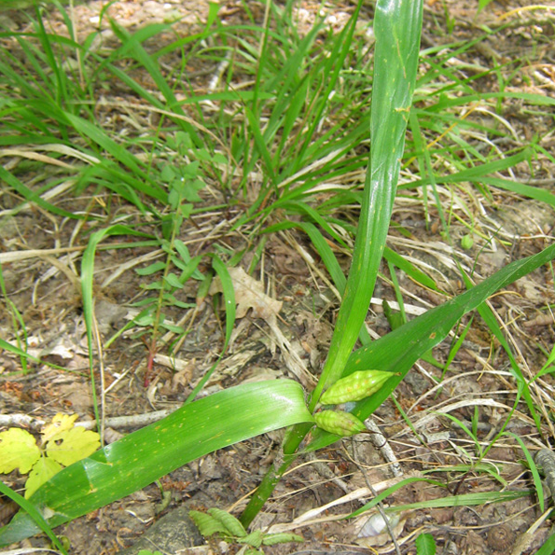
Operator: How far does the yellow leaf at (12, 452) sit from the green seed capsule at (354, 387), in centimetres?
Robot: Around 18.0 centimetres.
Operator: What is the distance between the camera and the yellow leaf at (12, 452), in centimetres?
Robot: About 40.8 centimetres from the camera.
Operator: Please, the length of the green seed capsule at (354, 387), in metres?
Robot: I'd put the green seed capsule at (354, 387) at 0.034 metres.
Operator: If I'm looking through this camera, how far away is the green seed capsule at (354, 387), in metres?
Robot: About 0.360 metres.
